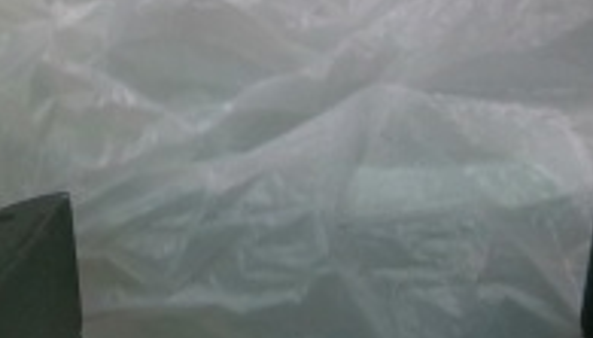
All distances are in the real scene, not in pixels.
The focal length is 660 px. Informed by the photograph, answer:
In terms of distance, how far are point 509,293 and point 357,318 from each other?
2.5 cm

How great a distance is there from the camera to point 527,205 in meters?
0.108

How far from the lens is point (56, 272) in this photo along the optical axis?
0.089 m

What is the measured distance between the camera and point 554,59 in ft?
0.418

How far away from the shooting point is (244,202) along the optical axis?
4.18 inches

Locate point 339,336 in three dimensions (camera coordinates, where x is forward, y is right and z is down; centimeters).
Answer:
(11.0, 0.7, 2.8)

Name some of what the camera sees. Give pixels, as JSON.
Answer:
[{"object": "bag", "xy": [314, 159]}]

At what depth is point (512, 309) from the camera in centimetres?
11.0

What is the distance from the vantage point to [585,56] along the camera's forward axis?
0.419 feet

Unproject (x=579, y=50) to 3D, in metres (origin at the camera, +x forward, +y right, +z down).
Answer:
(0.127, 0.053, -0.022)

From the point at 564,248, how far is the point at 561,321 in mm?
13

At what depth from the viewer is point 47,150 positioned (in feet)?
0.365

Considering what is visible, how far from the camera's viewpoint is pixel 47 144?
4.39 inches
